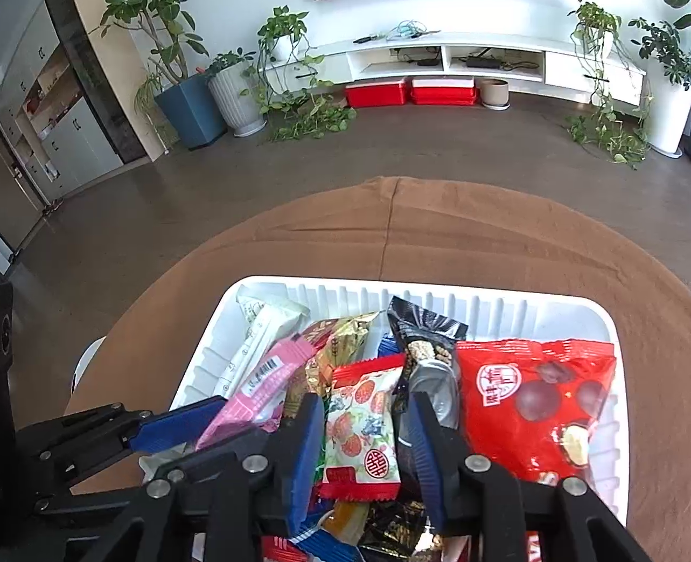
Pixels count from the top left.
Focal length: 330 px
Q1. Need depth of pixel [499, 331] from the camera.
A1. About 18.8 cm

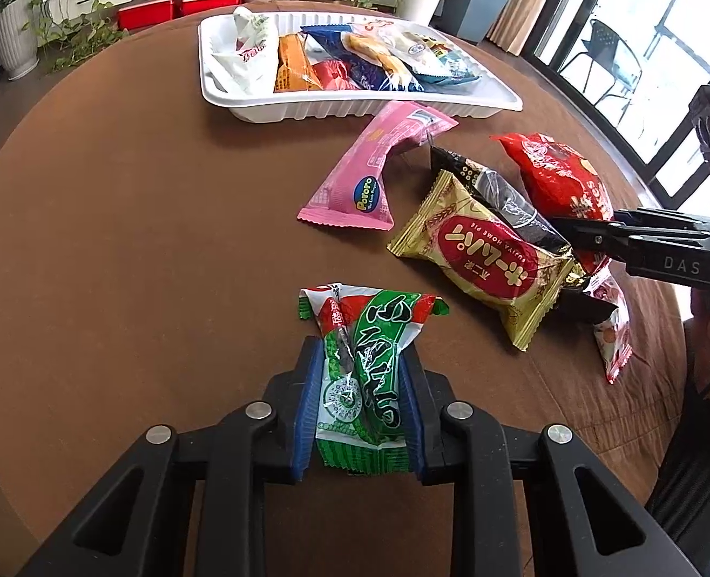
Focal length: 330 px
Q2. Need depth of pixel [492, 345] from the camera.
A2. About 16.6 cm

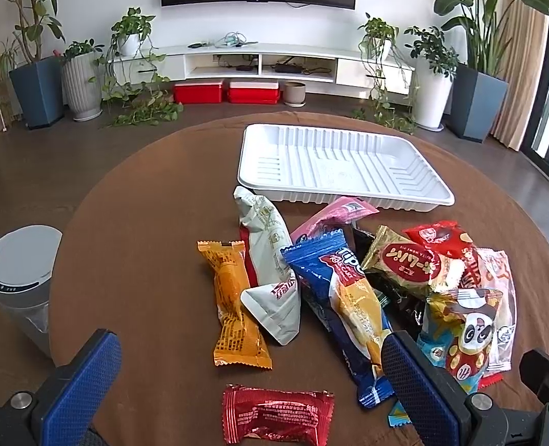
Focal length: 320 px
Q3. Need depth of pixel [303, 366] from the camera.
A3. About 23.3 cm

